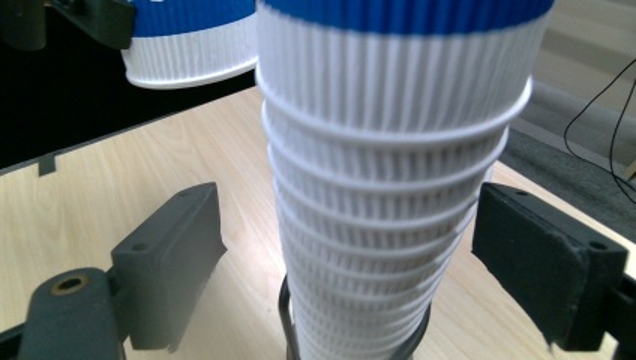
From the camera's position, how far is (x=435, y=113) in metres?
0.07

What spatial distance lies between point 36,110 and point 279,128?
146.2cm

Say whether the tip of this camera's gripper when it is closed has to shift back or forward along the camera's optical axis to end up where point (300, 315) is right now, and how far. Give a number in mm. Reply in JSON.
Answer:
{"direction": "forward", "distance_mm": 58}

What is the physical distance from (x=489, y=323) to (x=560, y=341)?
27.6cm

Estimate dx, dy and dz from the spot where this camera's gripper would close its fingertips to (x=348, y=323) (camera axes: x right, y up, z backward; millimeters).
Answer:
(5, -58, -34)

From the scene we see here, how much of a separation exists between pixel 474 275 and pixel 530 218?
0.979 feet

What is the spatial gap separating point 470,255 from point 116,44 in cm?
35.8

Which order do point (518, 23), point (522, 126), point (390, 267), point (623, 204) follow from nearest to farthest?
1. point (518, 23)
2. point (390, 267)
3. point (623, 204)
4. point (522, 126)

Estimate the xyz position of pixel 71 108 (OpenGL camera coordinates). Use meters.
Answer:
(-0.926, 0.266, -1.216)

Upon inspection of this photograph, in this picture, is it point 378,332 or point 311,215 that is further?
point 378,332

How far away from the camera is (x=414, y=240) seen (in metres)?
0.10

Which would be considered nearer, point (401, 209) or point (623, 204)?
point (401, 209)

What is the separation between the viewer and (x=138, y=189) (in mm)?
433

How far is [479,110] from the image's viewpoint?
73 mm

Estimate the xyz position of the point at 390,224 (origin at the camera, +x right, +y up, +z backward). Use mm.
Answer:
(21, -13, -94)

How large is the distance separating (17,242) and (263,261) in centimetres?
29.5

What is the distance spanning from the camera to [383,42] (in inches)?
2.43

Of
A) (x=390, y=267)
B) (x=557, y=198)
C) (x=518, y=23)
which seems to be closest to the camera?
(x=518, y=23)

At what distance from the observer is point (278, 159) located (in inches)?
3.91

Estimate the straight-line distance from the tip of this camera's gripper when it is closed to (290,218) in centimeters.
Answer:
1.9

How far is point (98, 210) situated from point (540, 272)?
47.0 cm

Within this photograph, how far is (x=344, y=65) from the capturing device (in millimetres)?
66

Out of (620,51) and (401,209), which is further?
(620,51)

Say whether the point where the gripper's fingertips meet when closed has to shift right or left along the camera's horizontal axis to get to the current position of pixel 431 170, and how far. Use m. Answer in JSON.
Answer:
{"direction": "right", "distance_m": 0.020}

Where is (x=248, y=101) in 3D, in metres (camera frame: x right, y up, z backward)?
(-0.121, 0.138, -0.573)

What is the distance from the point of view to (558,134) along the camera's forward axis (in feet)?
4.84

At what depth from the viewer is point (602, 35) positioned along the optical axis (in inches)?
48.37
